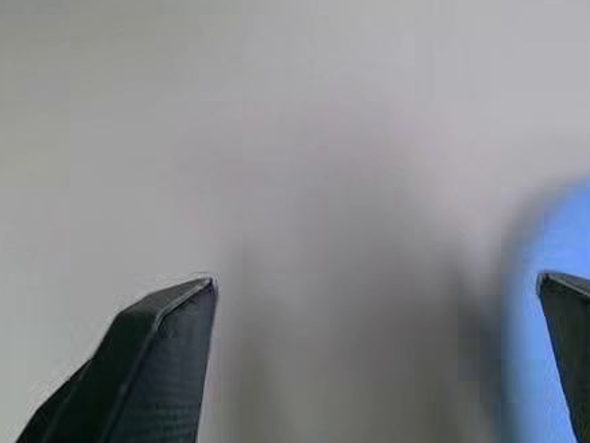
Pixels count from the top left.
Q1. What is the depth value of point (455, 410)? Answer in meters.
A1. 0.163 m

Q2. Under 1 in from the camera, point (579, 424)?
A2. nope

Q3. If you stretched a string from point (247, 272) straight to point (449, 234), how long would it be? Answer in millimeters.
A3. 80 mm

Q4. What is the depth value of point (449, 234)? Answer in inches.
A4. 7.6 in

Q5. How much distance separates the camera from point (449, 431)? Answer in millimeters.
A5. 158 mm

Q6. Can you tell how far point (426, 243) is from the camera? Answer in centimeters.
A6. 18.8 cm

